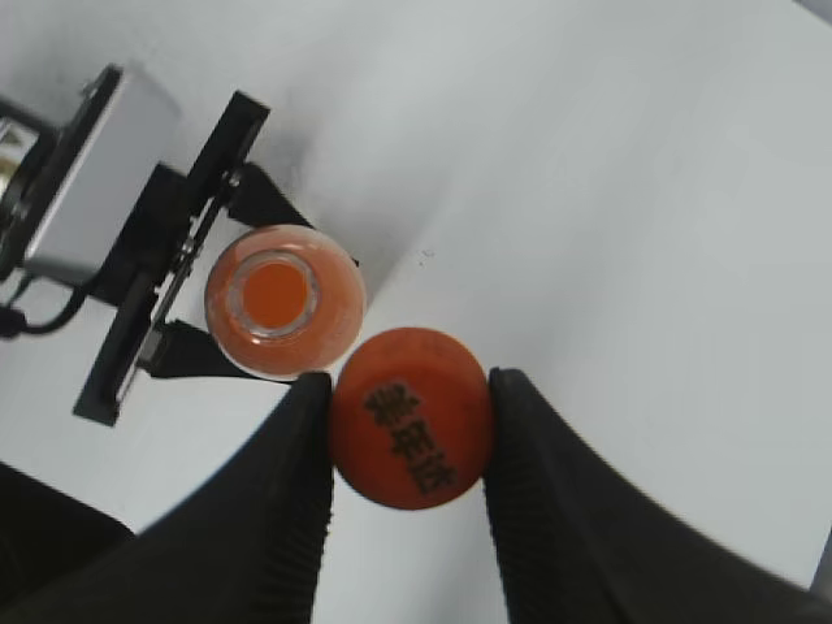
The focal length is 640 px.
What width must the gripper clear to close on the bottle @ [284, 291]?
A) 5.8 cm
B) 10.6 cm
A
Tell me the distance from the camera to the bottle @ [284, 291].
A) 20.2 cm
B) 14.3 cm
A
